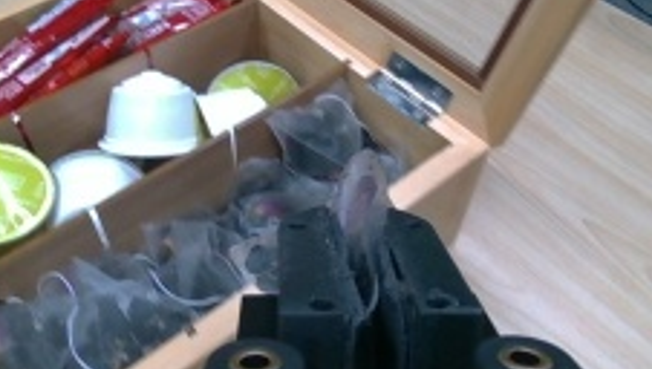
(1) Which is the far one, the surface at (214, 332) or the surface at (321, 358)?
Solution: surface at (214, 332)
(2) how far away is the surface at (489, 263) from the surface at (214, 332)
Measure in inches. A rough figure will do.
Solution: 7
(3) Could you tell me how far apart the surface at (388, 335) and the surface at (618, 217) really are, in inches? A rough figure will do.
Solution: 12
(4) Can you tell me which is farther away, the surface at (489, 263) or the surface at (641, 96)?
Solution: surface at (641, 96)
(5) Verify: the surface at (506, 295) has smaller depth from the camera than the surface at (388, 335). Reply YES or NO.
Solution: NO
